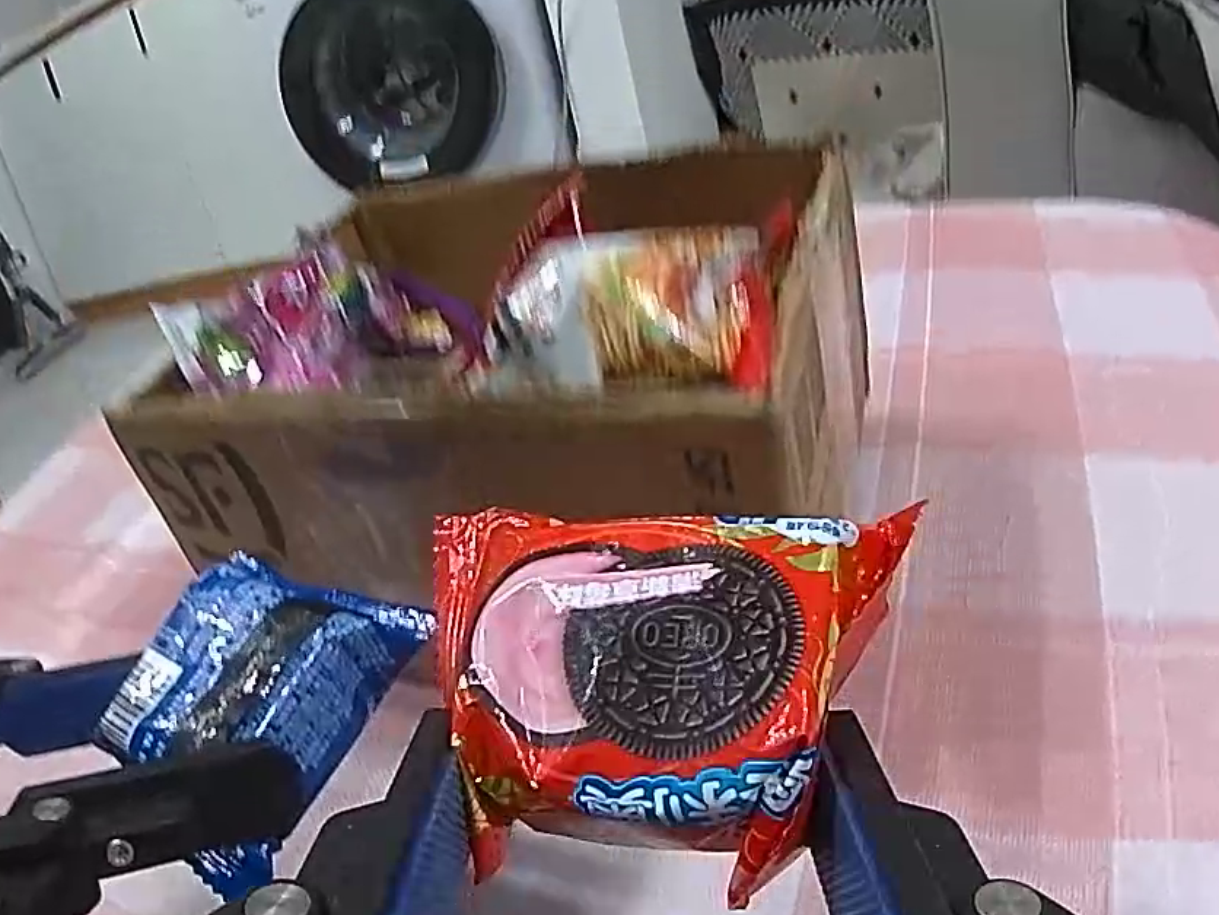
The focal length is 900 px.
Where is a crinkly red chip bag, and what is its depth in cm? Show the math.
Pixel: (640, 677)
Edges: (677, 516), (680, 846)
Size in pixels = √((680 − 677)² + (846 − 516)²) = 330 px
True size ≈ 4.4 cm
Distance = focal length × true size ÷ size in pixels = 900 × 4.4 ÷ 330 = 12.0 cm
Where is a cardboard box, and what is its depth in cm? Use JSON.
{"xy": [333, 486], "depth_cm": 24.0}
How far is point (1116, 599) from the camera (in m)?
0.263
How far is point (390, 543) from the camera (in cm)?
24.8
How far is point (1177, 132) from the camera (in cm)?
110.7
